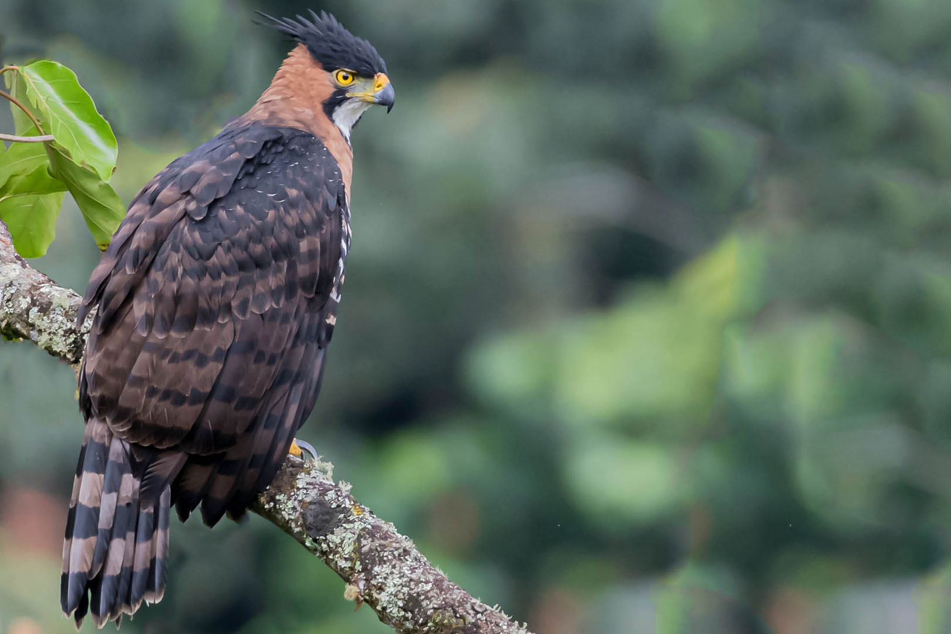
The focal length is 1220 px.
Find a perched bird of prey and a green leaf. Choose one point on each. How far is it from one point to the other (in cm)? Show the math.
Perched bird of prey: at (215, 323), depth ≈ 105.2 cm
Green leaf: at (70, 116), depth ≈ 107.1 cm
Offset in the image plane ≈ 22.3 cm
Depth offset = 107.1 - 105.2 = 1.9 cm
Straight-line distance = √(offset in the image plane² + depth offset²) = √(22.3² + 1.9²) = 22.4 cm
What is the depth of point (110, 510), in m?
0.996
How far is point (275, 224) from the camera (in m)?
1.097
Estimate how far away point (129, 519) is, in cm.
99.6
